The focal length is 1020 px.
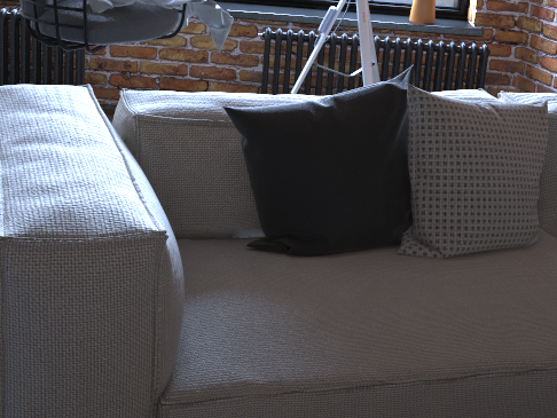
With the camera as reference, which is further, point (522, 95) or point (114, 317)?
point (522, 95)

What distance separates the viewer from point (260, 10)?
190 inches

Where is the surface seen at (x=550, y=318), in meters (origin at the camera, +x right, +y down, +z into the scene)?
(0.54, 0.22, 2.03)

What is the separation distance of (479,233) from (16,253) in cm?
111

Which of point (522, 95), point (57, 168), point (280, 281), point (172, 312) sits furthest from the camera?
point (522, 95)

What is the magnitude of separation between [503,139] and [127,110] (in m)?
0.87

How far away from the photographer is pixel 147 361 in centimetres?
167

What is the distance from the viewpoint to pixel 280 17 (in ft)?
15.7

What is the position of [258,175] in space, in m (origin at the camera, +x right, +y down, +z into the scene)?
(-0.04, -0.07, 2.23)

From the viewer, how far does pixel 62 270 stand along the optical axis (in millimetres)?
1556

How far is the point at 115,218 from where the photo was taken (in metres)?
1.64

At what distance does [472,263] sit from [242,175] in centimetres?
55

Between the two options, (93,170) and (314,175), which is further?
(314,175)

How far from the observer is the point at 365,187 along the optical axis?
7.35 ft

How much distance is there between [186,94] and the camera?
2.45 metres

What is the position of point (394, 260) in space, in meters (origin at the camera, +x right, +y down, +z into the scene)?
(0.25, 0.11, 2.22)

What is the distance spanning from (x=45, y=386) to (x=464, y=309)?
0.84m

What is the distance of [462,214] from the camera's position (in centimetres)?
225

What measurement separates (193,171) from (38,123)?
0.37m

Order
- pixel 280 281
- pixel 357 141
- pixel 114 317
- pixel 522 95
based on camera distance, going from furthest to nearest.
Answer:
pixel 522 95
pixel 357 141
pixel 280 281
pixel 114 317

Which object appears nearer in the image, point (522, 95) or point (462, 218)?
point (462, 218)

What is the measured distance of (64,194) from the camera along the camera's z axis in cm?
170

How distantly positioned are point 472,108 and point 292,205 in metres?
0.48
